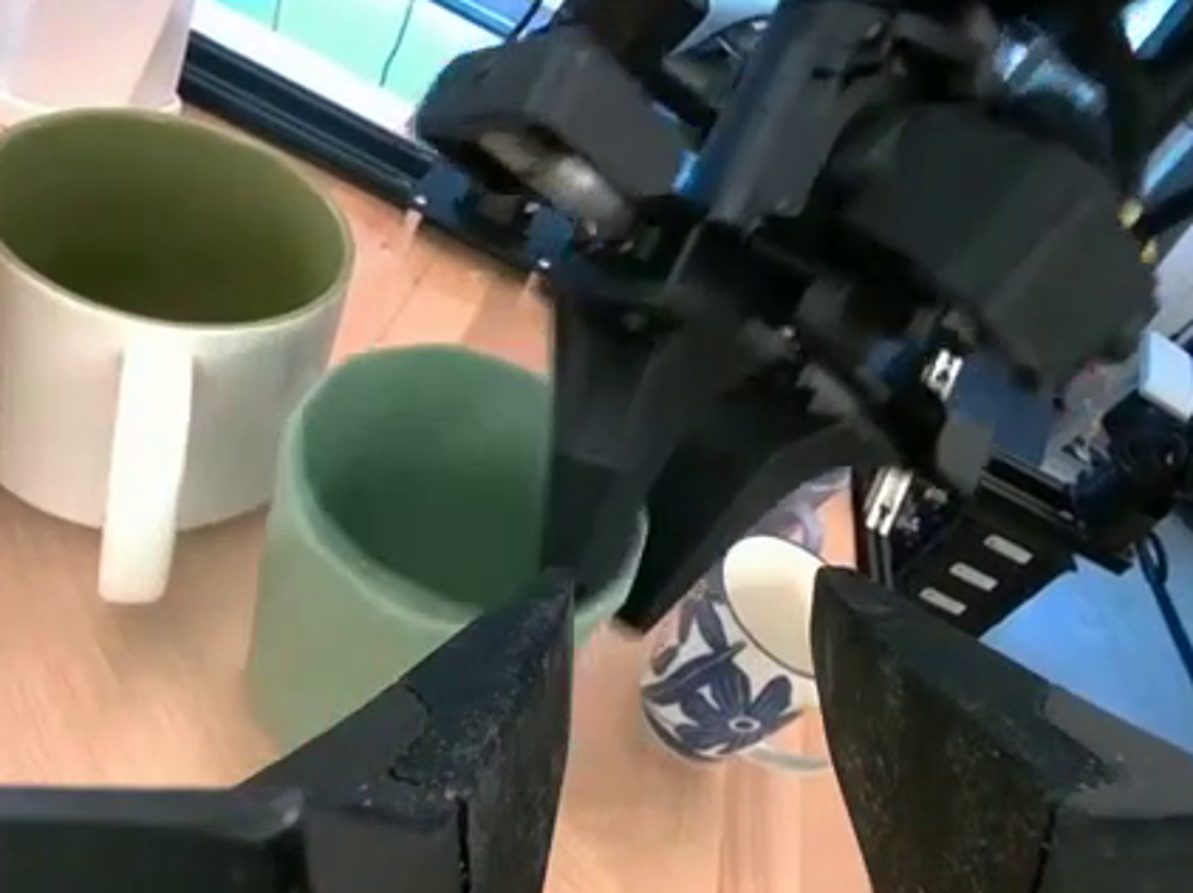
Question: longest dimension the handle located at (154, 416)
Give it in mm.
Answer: Probably 67mm.

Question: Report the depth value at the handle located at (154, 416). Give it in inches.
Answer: Roughly 8.5in from the viewpoint.

